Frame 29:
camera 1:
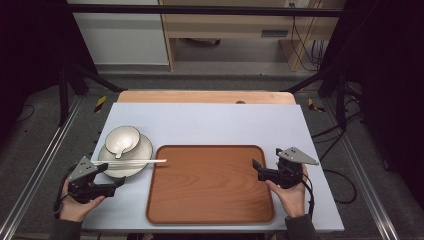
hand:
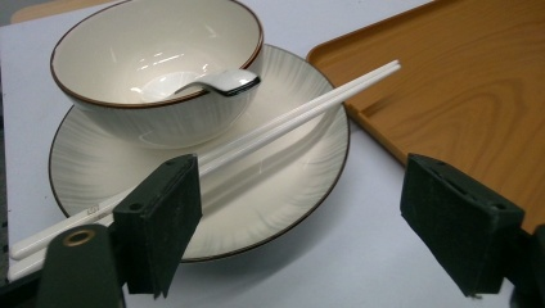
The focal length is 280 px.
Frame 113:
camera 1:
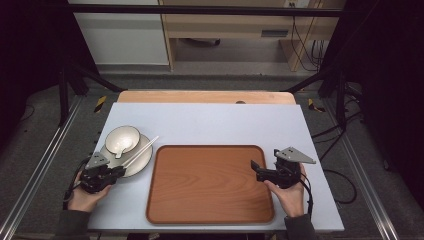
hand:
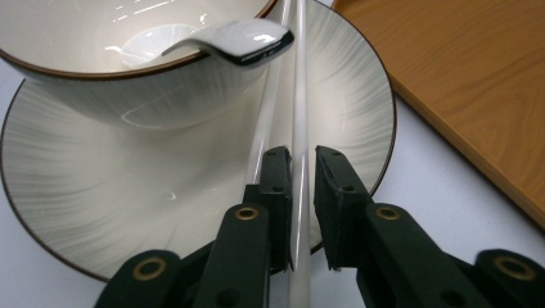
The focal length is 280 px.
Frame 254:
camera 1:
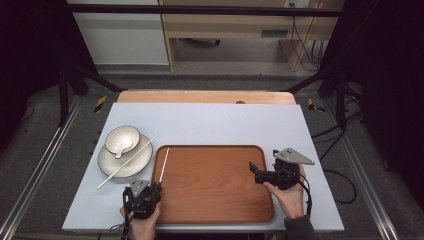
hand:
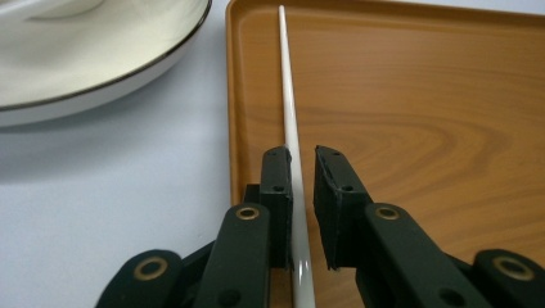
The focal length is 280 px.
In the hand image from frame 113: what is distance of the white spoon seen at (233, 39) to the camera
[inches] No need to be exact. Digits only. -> 3
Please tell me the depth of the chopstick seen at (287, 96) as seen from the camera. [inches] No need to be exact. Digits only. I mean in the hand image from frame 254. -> 6
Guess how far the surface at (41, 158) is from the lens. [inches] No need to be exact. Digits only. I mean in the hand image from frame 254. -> 5
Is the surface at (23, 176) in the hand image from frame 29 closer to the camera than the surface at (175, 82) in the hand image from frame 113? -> Nope
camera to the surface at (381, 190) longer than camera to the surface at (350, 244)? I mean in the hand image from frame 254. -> Yep
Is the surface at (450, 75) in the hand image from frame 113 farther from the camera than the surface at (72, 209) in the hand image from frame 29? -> Yep
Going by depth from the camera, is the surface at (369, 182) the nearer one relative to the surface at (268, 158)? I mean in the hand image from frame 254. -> Nope
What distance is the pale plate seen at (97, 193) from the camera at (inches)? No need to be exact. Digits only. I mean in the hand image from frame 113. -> 5
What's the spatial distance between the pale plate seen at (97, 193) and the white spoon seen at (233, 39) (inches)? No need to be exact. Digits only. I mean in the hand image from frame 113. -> 4
